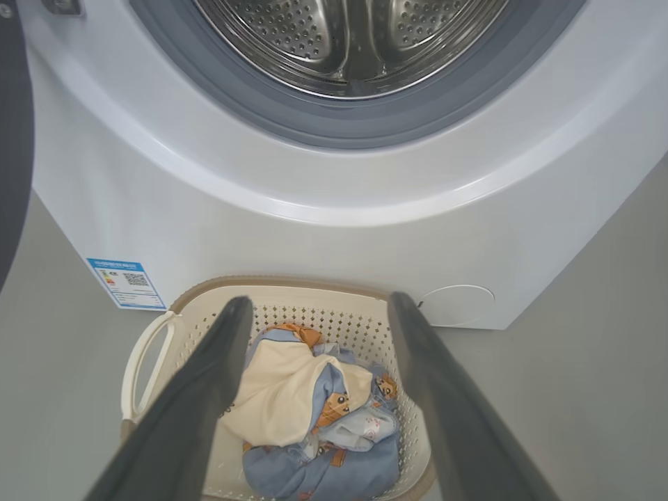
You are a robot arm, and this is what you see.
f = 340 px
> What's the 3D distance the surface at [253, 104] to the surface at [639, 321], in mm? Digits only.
703
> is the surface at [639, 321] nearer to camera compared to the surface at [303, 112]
no
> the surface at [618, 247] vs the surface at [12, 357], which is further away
surface at [618, 247]
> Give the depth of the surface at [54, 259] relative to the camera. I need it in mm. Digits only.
544
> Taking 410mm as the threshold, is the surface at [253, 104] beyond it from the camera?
no
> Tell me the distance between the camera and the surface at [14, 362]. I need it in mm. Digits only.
432
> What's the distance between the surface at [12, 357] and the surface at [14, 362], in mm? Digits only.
11
